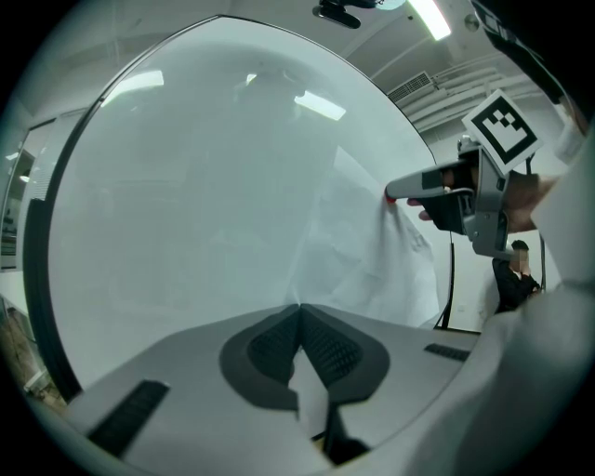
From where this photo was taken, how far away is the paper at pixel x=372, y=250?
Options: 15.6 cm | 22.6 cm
15.6 cm
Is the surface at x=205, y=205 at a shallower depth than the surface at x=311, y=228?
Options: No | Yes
Yes
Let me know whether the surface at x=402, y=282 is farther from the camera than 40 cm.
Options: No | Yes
No
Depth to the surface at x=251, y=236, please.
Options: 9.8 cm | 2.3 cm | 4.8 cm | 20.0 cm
9.8 cm
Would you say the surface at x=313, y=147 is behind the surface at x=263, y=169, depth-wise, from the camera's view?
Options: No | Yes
Yes
